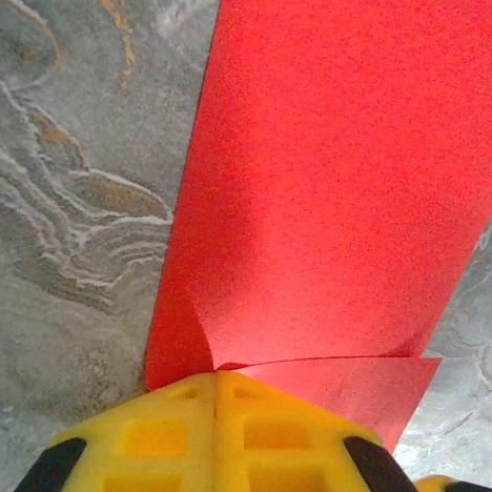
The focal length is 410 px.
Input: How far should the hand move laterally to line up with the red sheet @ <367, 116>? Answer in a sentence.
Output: The lateral shift required before the jaws line up with the red sheet @ <367, 116> is 0.033 m right.
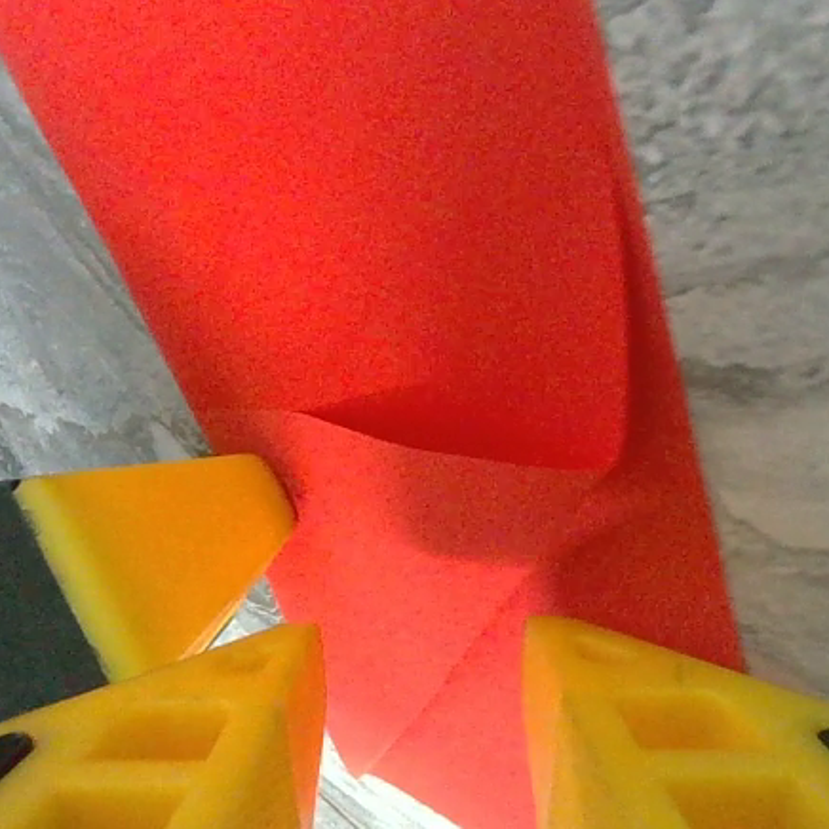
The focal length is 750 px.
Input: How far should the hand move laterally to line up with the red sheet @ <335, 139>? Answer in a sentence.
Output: The lateral shift required before the jaws line up with the red sheet @ <335, 139> is 0.010 m left.
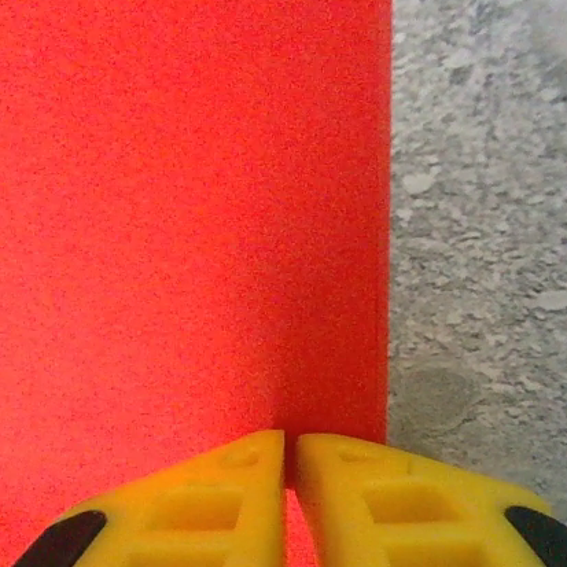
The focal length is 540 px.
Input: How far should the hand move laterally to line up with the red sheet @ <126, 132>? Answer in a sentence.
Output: The lateral shift required before the jaws line up with the red sheet @ <126, 132> is 0.027 m left.
